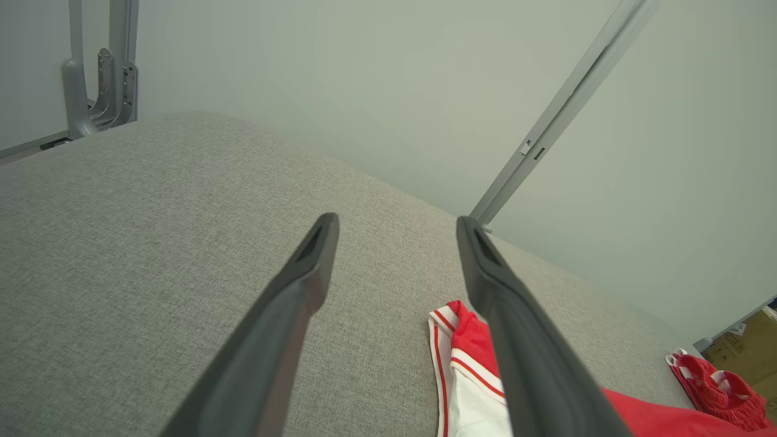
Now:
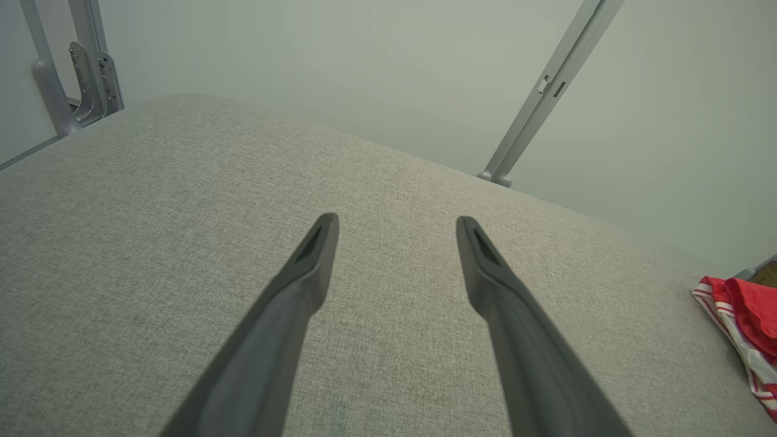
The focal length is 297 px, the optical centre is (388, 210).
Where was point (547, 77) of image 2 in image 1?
[529, 142]
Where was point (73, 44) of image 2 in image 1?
[103, 50]
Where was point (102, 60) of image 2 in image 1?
[127, 69]
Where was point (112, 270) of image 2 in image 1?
[143, 251]
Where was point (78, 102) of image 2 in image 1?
[93, 102]
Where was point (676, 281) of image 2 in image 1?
[632, 332]
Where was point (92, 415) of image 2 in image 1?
[115, 371]
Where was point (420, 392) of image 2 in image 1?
[401, 391]
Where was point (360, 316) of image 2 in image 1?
[354, 320]
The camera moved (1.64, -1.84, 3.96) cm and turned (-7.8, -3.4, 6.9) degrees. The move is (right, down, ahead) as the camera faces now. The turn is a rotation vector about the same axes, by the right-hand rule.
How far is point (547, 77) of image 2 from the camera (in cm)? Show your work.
Match in image 1: (529, 142)
Lens distortion: small
Corrected for the turn = (529, 142) rotated by (7.8, 3.4, -6.9) degrees = (546, 76)
Parallax in x = 546 - 547 = -1 px, too small to triangulate
Depth ≈ 56.9 cm
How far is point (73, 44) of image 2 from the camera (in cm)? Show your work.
Match in image 1: (103, 50)
Lens distortion: too large to triangulate
Depth ≈ 58.3 cm
